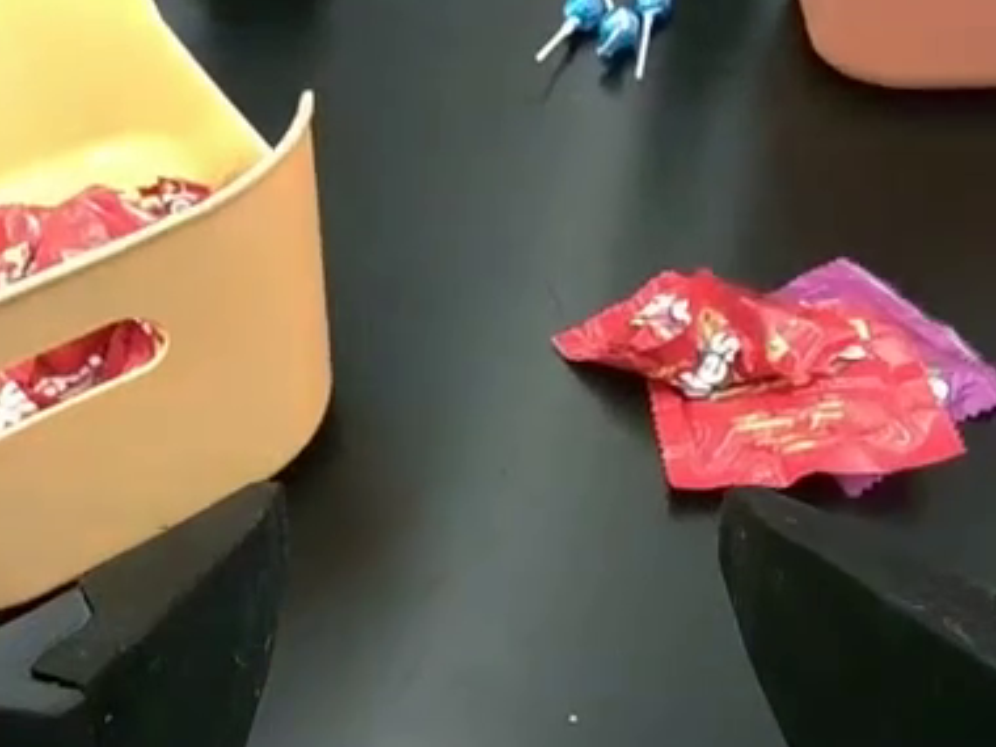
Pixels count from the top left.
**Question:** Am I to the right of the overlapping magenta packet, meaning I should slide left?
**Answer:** nope

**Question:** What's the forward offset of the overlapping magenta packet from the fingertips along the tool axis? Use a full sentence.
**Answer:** Counting only the direction the gripper points, the overlapping magenta packet is ahead of the jaw tips by 6.2 inches.

